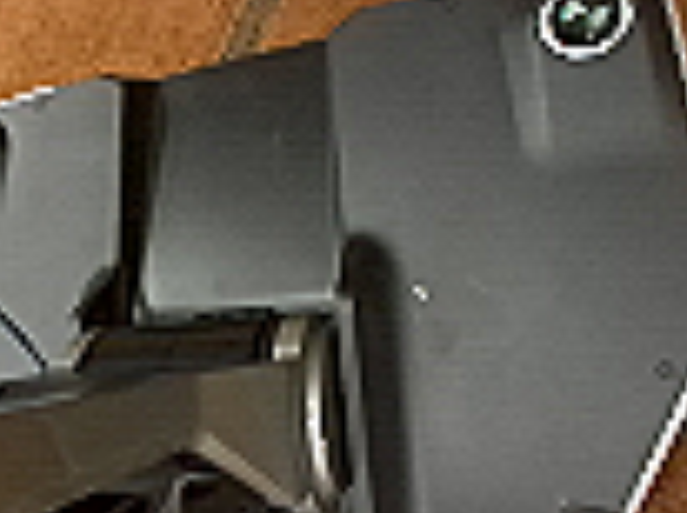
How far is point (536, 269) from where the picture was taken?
1.295 ft

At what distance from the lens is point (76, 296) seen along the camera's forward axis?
0.48 meters

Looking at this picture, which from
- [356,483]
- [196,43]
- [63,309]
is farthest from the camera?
[196,43]

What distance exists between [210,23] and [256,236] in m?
0.43

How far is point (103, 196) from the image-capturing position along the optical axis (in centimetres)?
49.8

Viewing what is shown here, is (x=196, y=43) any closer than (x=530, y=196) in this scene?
No

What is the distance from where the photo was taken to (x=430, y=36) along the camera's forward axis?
43.9 cm

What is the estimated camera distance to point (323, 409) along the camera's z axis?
33.2 centimetres

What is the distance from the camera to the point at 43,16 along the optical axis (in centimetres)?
84.9

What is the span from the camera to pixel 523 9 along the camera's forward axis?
424 mm

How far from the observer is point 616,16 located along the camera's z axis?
1.333ft

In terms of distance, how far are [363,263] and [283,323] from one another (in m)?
0.09

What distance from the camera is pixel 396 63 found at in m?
0.44

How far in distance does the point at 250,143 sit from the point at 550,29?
23.9cm

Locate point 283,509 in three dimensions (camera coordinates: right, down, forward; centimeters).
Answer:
(-3.4, 14.1, 33.3)

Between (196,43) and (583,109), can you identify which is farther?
(196,43)

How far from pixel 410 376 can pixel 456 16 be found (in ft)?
0.83

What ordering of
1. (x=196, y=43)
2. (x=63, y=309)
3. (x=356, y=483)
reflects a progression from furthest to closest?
1. (x=196, y=43)
2. (x=63, y=309)
3. (x=356, y=483)

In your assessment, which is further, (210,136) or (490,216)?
(210,136)

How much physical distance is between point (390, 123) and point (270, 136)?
0.12 m

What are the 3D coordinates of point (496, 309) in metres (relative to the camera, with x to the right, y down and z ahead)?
(0.096, 0.034, 0.394)

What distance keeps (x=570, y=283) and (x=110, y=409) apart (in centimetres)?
29.6

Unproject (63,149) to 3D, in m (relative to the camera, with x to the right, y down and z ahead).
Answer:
(-0.252, -0.097, 0.520)
